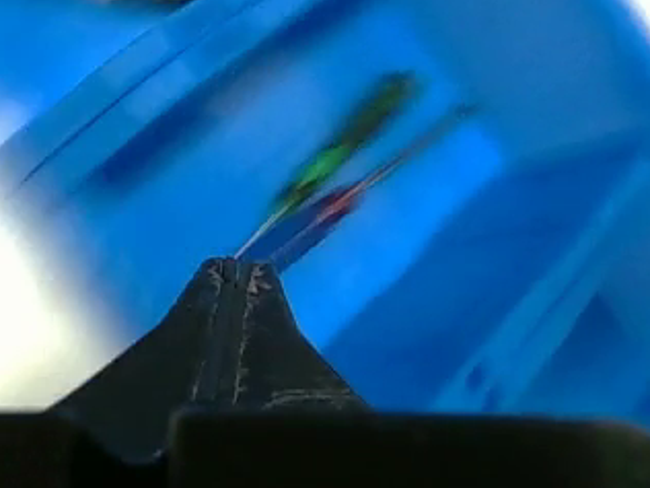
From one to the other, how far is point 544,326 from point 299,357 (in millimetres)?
219

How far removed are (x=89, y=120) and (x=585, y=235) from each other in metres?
0.190

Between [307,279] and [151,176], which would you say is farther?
[307,279]

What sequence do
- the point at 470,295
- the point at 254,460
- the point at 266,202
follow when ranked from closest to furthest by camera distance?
the point at 254,460 → the point at 470,295 → the point at 266,202

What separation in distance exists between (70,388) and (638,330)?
0.309m

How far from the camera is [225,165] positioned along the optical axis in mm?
366

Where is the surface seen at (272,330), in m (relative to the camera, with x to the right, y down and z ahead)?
(-0.007, 0.011, 0.107)

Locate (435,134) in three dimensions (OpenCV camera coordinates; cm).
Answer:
(5.7, -5.7, 42.4)

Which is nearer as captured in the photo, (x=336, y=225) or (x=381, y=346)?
(x=381, y=346)

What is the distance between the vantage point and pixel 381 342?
0.346 metres

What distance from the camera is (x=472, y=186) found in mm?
432

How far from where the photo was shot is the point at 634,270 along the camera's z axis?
437 mm

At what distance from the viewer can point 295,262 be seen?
1.232 feet

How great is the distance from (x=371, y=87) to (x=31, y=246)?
18.5cm

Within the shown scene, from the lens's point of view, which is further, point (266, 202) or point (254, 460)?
point (266, 202)

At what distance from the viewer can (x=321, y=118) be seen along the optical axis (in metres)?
0.393

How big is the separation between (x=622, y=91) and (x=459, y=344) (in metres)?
0.150

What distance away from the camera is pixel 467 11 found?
397mm

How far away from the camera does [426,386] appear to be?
0.289 meters

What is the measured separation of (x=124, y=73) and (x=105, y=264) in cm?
7.5

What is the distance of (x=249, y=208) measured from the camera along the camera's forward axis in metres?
0.369

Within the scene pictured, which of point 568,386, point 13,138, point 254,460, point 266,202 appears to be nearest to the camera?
point 254,460

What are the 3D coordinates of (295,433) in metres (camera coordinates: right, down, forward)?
(-0.001, 0.008, 0.034)
